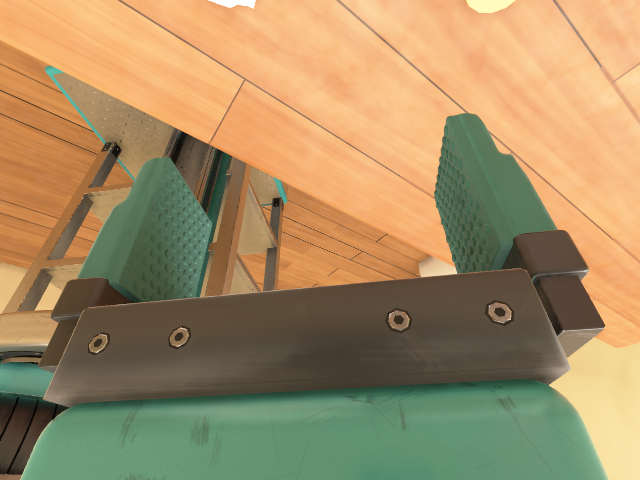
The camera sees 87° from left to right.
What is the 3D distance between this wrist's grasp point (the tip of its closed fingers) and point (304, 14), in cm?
31.2

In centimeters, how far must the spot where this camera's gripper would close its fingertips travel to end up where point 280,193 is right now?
124.4

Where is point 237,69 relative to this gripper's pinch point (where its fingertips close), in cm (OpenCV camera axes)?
(-9.4, -17.8, 27.1)

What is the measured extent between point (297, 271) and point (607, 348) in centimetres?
196.3

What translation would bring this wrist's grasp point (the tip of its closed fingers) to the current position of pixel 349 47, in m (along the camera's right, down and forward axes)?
(0.037, -0.194, 0.253)

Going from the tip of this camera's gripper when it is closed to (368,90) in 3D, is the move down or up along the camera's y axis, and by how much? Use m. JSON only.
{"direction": "up", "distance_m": 0.163}

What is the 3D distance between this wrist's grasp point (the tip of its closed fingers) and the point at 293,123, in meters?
0.358

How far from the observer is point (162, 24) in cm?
36.2

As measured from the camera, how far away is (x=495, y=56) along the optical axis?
391 mm

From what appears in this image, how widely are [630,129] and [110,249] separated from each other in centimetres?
64.0

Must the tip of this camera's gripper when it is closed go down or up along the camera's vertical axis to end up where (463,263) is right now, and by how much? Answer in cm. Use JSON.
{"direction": "down", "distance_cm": 3.1}

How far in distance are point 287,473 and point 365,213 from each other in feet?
1.865

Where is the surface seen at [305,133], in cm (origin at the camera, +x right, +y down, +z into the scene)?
(-2.0, -14.9, 47.2)

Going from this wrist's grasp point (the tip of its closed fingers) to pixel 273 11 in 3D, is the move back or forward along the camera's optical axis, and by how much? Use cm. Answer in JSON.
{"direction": "forward", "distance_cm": 22.4}

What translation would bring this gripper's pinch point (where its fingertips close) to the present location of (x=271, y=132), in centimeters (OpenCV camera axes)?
(-6.4, -12.6, 34.1)

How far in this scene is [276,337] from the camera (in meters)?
0.064

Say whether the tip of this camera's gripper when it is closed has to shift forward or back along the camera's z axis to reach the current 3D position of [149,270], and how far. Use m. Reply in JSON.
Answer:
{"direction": "back", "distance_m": 0.027}

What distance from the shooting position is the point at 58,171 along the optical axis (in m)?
1.432

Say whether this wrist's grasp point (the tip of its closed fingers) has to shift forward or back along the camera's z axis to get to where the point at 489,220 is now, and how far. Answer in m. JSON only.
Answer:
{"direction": "back", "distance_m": 0.047}

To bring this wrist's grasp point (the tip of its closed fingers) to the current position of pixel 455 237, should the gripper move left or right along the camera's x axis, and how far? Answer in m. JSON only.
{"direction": "right", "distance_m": 0.049}
